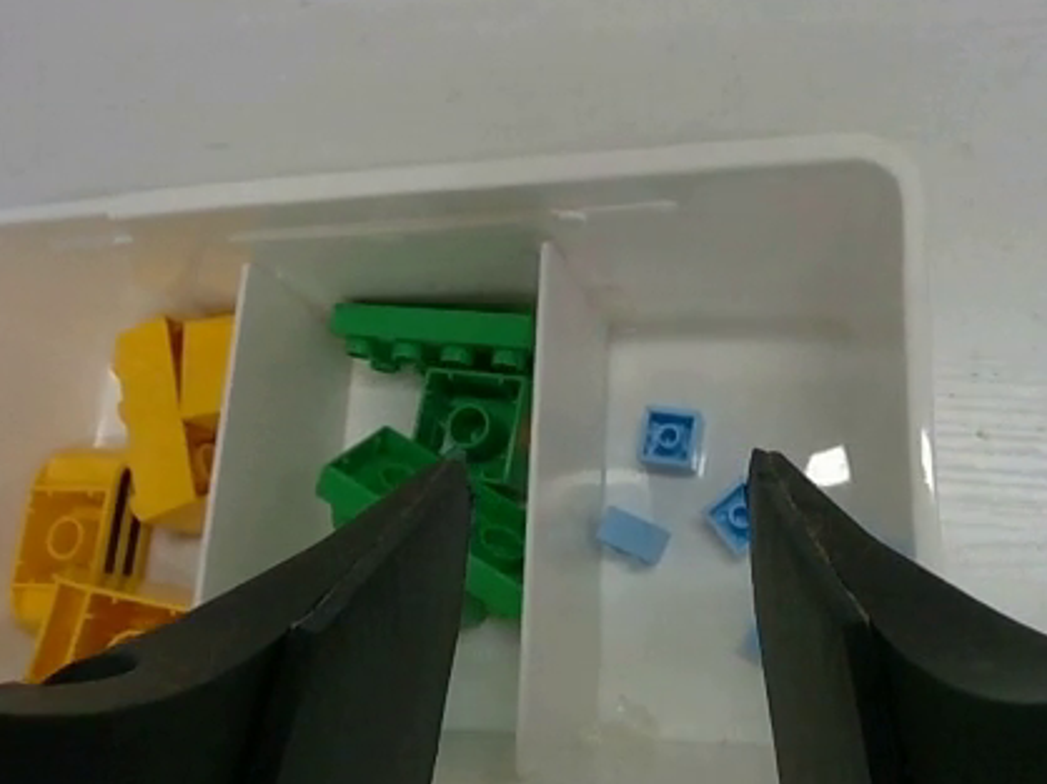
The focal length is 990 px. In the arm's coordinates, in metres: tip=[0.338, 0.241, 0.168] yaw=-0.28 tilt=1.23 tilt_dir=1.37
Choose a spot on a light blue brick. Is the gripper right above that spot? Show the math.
Light blue brick: pixel (727, 517)
Spot straight below the gripper: (739, 586)
Offset right in the image ≈ -0.002 m
Offset up in the image ≈ 0.018 m
Image right, in the arm's axes = (cos(yaw), sin(yaw)) = (cos(-0.28), sin(-0.28)) = (0.961, -0.276)
Image up, in the arm's axes = (-sin(yaw), cos(yaw)) = (0.276, 0.961)
Move = offset right · image right + offset up · image up = -0.002 · (0.961, -0.276) + 0.018 · (0.276, 0.961) = (0.003, 0.018) m
Target = tip + move = (0.338, 0.241) + (0.003, 0.018) = (0.341, 0.259) m
Distance to move = √(0.003² + 0.018²) = 0.018 m
Lined up (within 0.02 m)? 0.018 < 0.02, so yes
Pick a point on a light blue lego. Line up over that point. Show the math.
Light blue lego: pixel (627, 532)
Spot straight below the gripper: (739, 586)
Offset right in the image ≈ -0.028 m
Offset up in the image ≈ 0.014 m
Image right, in the arm's axes = (cos(yaw), sin(yaw)) = (cos(-0.28), sin(-0.28)) = (0.961, -0.276)
Image up, in the arm's axes = (-sin(yaw), cos(yaw)) = (0.276, 0.961)
Move = offset right · image right + offset up · image up = -0.028 · (0.961, -0.276) + 0.014 · (0.276, 0.961) = (-0.023, 0.021) m
Target = tip + move = (0.338, 0.241) + (-0.023, 0.021) = (0.315, 0.262) m
Distance to move = √((-0.023)² + 0.021²) = 0.031 m
Lined up to begin with (within 0.02 m)? 0.031 ≥ 0.02, so no
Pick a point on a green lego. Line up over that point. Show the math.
Green lego: pixel (394, 336)
Spot straight below the gripper: (739, 586)
Offset right in the image ≈ -0.092 m
Offset up in the image ≈ 0.069 m
Image right, in the arm's axes = (cos(yaw), sin(yaw)) = (cos(-0.28), sin(-0.28)) = (0.961, -0.276)
Image up, in the arm's axes = (-sin(yaw), cos(yaw)) = (0.276, 0.961)
Move = offset right · image right + offset up · image up = -0.092 · (0.961, -0.276) + 0.069 · (0.276, 0.961) = (-0.069, 0.092) m
Target = tip + move = (0.338, 0.241) + (-0.069, 0.092) = (0.269, 0.333) m
Distance to move = √((-0.069)² + 0.092²) = 0.115 m
Lined up to begin with (within 0.02 m)? 0.115 ≥ 0.02, so no
